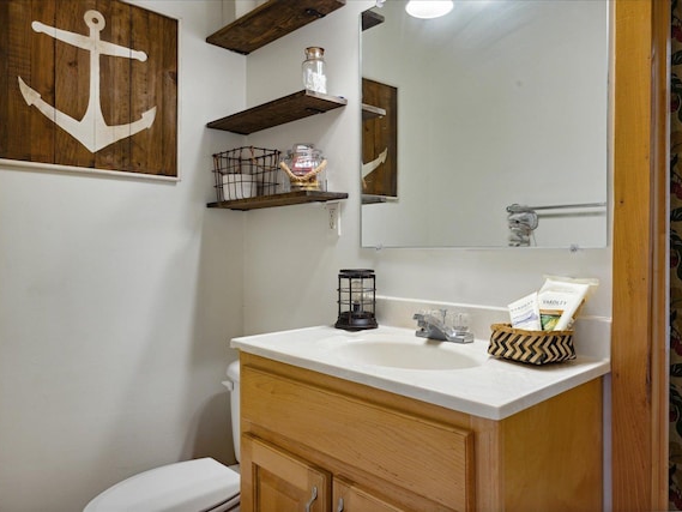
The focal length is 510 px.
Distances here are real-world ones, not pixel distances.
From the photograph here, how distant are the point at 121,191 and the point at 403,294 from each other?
1.10 metres

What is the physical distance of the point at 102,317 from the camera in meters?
1.86

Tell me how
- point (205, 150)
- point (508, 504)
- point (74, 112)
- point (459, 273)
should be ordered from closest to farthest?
point (508, 504) < point (459, 273) < point (74, 112) < point (205, 150)

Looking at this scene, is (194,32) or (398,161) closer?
(398,161)

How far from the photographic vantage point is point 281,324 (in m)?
2.07

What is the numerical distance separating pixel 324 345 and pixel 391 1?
113 centimetres

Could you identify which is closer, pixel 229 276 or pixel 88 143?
pixel 88 143

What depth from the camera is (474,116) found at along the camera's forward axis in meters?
1.49

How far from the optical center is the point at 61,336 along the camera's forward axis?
177 centimetres

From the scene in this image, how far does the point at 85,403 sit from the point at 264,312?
0.73 meters

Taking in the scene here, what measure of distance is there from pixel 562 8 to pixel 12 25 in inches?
65.4

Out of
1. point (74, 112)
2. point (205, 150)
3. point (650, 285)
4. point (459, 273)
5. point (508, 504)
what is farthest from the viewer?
point (205, 150)

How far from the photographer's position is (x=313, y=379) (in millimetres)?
1201

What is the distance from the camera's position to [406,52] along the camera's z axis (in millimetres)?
1654

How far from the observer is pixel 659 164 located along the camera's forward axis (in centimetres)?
114

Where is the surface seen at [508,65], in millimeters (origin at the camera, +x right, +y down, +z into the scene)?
(463, -526, 1408)

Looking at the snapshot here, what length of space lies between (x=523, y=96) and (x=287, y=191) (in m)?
0.90

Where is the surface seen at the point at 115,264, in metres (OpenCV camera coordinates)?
(-0.82, 0.03, 1.88)

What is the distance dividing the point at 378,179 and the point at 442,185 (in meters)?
0.24

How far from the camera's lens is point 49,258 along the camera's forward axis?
175 cm

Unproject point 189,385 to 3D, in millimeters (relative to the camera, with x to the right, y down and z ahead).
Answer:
(-612, 525, 2088)

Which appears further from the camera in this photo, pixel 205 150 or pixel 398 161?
pixel 205 150

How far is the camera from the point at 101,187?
185 cm
